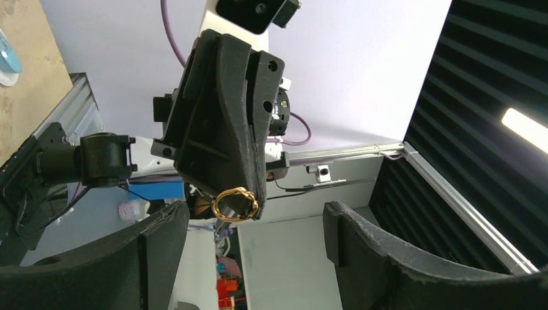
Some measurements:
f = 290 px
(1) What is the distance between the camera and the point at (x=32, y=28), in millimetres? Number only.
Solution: 513
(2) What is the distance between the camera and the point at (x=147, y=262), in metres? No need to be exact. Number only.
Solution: 0.10
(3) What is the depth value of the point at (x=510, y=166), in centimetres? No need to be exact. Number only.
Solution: 213
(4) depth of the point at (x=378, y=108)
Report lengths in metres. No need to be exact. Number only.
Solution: 0.89
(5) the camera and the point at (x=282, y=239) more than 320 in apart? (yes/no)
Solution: no
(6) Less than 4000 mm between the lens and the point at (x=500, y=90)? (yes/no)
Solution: yes
